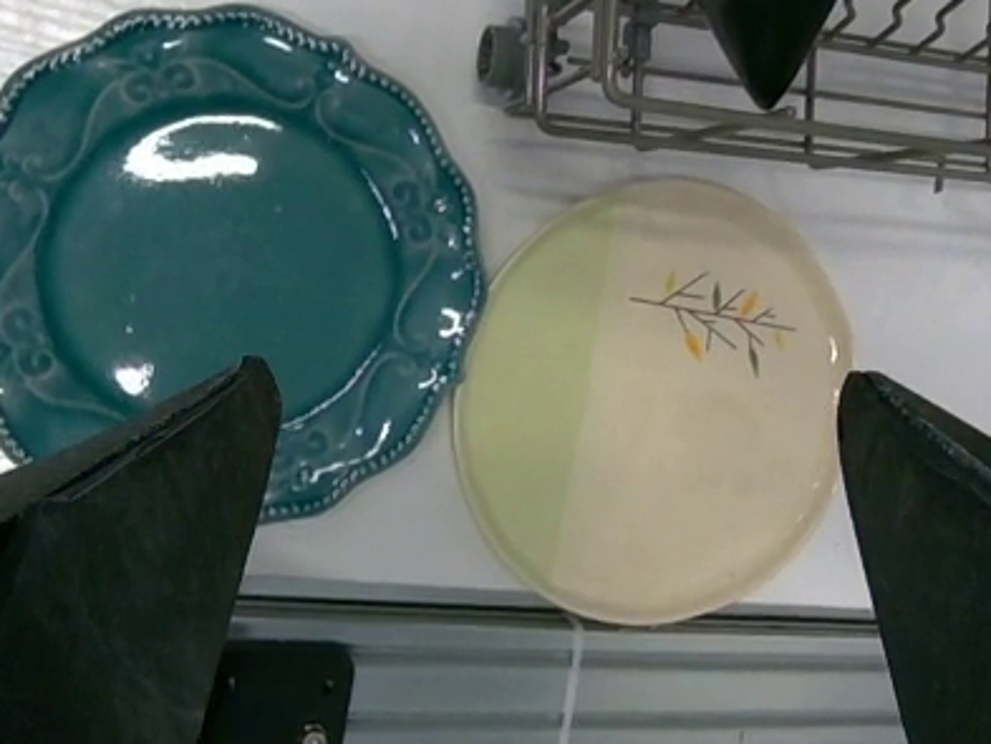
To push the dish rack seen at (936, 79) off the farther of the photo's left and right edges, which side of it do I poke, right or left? right
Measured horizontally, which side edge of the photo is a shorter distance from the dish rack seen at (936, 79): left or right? right
